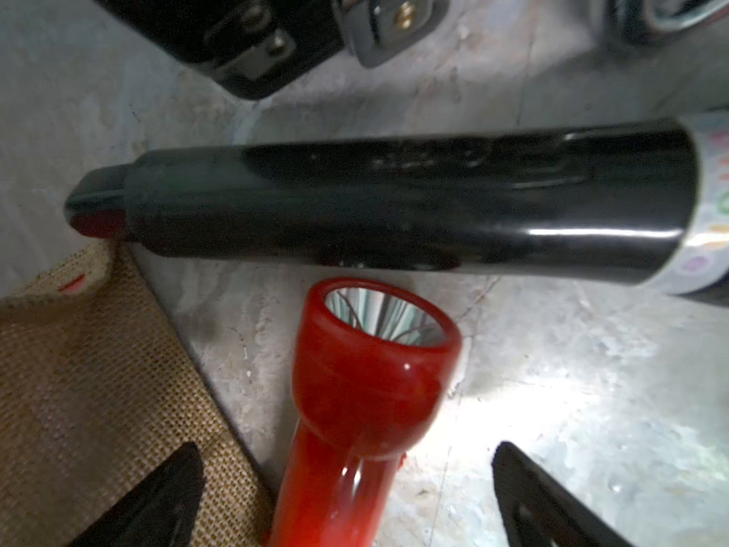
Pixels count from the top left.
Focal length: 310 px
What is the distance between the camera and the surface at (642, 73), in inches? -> 3.5 inches.
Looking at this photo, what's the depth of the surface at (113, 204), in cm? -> 8.7 centimetres.
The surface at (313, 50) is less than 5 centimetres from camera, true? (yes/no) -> No.
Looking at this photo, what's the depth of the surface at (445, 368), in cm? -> 7.9 centimetres.
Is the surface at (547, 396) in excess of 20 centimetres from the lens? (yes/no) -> No.
